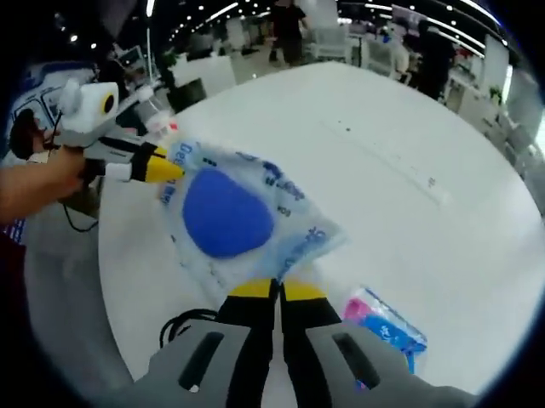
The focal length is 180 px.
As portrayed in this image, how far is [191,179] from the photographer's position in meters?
0.193

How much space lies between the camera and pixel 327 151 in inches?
11.74

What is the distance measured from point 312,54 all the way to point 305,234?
3080 mm

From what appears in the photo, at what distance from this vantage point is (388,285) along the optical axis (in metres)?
0.161

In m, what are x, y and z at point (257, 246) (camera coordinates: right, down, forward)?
(-0.015, 0.038, 0.143)

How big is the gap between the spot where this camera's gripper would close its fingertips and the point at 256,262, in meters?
0.029

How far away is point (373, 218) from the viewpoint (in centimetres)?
21.4

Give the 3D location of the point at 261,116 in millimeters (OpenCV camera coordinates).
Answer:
(-37, -203, 402)

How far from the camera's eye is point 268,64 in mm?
3600

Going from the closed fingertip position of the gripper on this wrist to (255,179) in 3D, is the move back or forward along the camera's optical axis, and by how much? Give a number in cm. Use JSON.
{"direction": "forward", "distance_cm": 4.6}

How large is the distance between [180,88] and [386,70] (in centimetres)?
240.3

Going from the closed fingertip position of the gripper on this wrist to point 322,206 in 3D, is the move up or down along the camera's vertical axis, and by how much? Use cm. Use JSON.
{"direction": "up", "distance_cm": 4.7}

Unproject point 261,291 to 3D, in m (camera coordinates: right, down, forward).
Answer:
(-0.009, 0.051, 0.092)

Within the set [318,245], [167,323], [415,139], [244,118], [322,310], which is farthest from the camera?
[244,118]

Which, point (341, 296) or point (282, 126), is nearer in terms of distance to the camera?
point (341, 296)

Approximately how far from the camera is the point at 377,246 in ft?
0.628

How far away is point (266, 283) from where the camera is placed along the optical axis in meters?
0.101

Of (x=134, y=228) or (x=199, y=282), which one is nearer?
(x=199, y=282)

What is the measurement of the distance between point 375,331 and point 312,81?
2.305 feet

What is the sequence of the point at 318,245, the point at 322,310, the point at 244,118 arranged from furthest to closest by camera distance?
the point at 244,118
the point at 318,245
the point at 322,310

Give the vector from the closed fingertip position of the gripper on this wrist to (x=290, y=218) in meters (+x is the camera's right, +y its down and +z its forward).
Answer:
(0.001, -0.041, 0.020)

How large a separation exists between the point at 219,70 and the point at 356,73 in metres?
1.587

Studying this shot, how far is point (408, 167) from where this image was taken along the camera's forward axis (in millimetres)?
256

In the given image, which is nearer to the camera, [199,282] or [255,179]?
[255,179]

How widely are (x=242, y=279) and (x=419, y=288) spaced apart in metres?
0.206

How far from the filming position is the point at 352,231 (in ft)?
0.684

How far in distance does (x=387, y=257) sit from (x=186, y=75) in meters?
2.110
